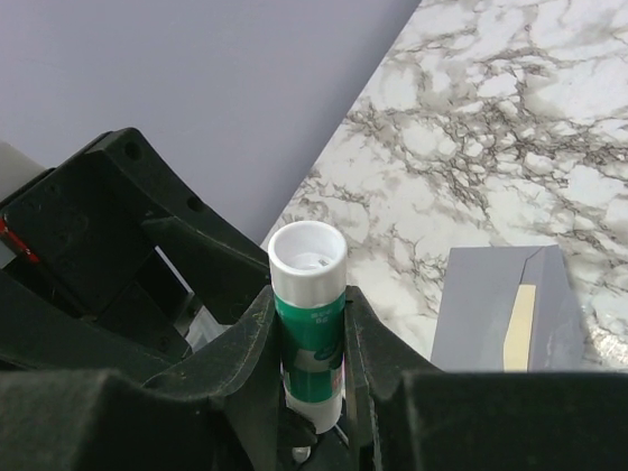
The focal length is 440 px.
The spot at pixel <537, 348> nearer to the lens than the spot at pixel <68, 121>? Yes
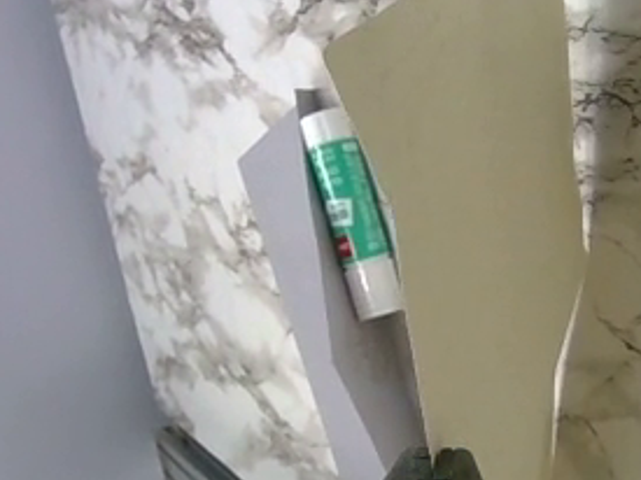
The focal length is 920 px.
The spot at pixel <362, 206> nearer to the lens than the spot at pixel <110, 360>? Yes
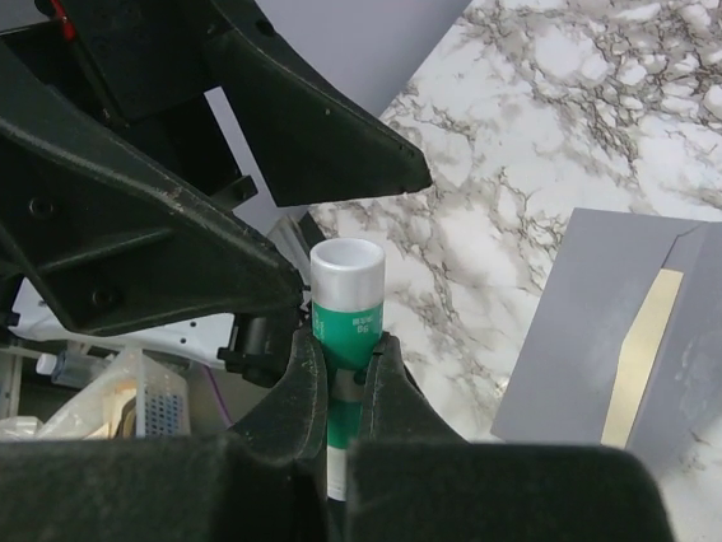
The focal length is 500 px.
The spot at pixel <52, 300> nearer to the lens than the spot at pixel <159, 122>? Yes
